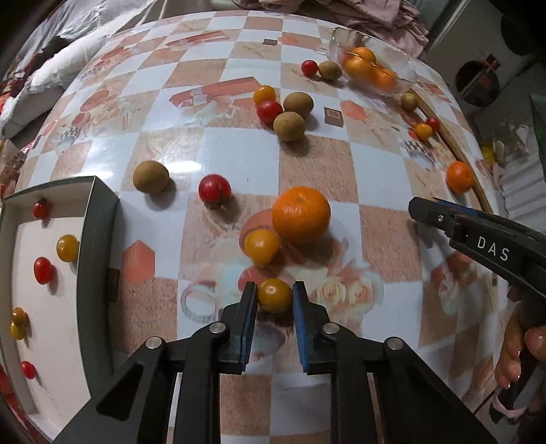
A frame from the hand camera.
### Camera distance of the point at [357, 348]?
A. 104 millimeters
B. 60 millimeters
B

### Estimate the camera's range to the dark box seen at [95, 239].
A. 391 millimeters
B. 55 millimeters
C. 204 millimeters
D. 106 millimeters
D

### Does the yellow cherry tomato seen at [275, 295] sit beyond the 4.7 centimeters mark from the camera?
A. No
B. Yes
B

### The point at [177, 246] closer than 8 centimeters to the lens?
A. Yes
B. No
B

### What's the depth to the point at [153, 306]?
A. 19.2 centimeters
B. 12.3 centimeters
B

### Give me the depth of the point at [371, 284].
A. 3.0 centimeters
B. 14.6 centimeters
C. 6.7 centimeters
B

